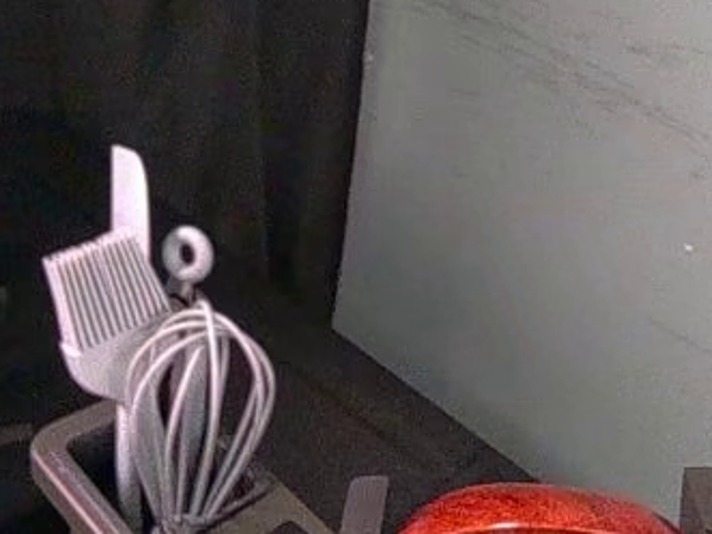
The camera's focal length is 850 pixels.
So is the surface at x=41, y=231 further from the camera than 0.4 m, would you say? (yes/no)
yes
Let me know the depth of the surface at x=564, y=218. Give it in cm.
82.6 cm
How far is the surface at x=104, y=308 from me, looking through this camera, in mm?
287 mm
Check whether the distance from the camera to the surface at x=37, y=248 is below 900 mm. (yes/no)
yes
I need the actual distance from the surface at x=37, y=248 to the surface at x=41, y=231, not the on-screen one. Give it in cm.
2.4 cm
